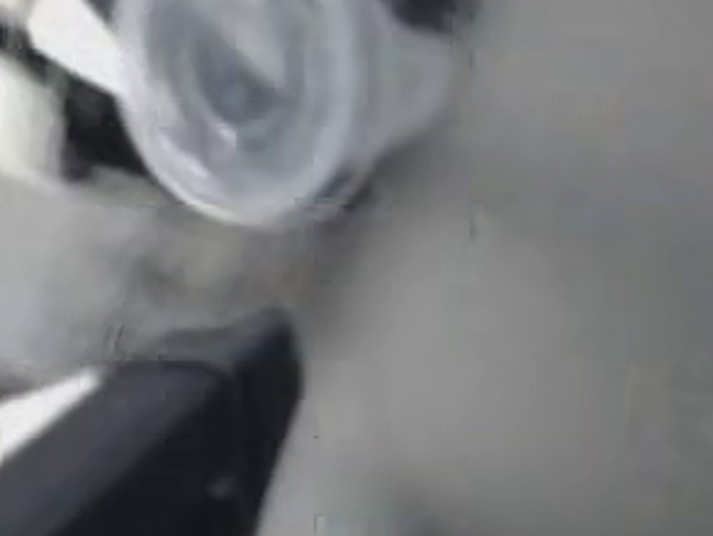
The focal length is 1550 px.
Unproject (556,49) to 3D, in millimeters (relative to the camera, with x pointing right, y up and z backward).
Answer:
(71, 78, -553)

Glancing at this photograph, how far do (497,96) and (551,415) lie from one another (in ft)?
0.51

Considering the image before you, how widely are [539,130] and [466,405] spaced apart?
0.10 meters

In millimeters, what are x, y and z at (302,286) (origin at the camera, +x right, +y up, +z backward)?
(-25, -9, -727)

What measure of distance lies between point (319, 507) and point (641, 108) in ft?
0.76

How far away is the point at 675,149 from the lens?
0.46 m

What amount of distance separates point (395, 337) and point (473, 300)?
62 mm

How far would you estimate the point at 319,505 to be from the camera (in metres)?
0.63

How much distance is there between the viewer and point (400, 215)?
0.64 m

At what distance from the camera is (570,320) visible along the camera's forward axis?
487 mm

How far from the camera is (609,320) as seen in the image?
464 millimetres

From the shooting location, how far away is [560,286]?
1.633ft

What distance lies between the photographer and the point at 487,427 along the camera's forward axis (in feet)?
1.70

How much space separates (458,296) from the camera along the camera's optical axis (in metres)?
0.57

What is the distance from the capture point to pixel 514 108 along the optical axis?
22.50 inches

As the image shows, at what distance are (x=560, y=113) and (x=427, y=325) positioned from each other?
101mm

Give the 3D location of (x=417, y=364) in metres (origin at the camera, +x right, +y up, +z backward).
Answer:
(0.023, -0.036, -0.583)

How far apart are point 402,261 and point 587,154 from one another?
5.40 inches
